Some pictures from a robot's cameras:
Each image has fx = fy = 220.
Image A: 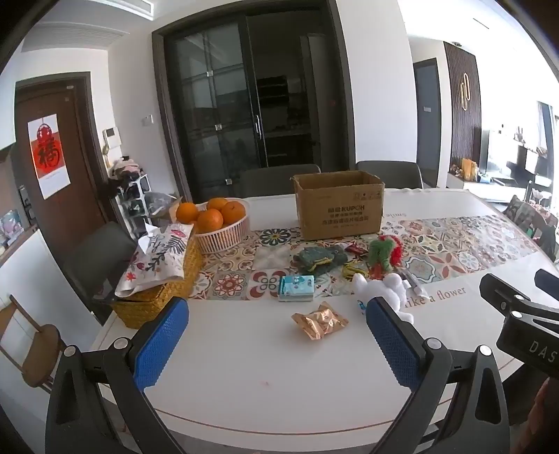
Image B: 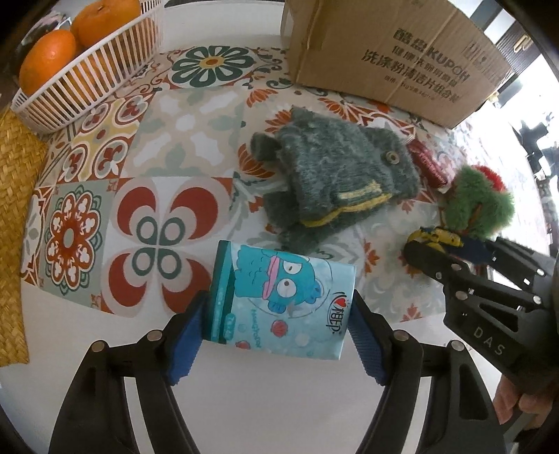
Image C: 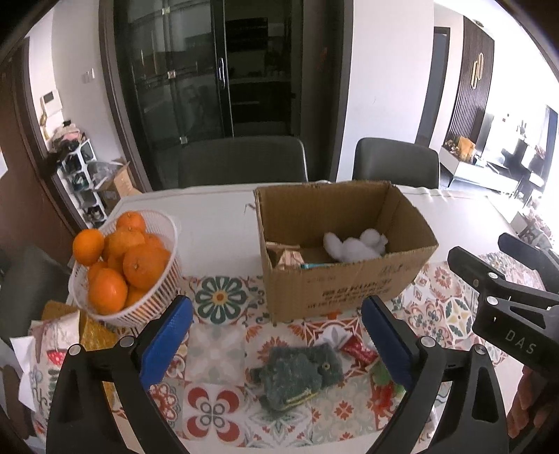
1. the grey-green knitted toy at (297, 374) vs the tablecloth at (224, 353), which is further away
tablecloth
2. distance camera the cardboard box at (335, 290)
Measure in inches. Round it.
10
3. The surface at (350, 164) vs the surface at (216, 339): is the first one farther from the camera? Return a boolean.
True
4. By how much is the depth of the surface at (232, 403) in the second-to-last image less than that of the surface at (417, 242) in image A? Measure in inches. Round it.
16
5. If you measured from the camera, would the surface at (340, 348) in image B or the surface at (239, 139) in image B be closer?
surface at (340, 348) in image B
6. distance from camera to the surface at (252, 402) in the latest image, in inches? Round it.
9
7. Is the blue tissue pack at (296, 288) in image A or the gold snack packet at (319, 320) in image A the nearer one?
gold snack packet
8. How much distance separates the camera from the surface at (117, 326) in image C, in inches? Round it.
11
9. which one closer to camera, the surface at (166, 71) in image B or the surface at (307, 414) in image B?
surface at (307, 414) in image B
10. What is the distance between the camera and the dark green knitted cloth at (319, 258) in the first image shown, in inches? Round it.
19
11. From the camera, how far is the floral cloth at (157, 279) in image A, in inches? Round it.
13
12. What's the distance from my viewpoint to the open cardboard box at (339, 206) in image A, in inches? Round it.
21
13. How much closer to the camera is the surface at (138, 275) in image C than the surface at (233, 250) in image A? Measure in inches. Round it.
14
